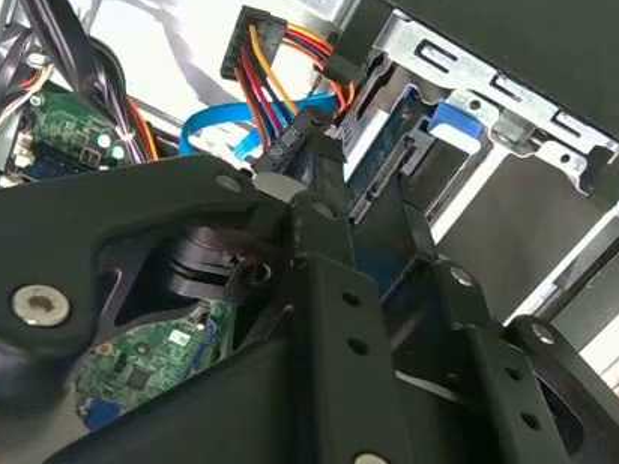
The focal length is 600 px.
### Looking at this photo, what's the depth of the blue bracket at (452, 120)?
18.3 centimetres.

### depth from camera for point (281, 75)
33.0 centimetres.

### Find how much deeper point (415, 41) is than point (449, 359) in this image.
6.0 centimetres.

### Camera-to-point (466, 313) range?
11.2 centimetres.

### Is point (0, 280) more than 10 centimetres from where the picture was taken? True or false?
False.

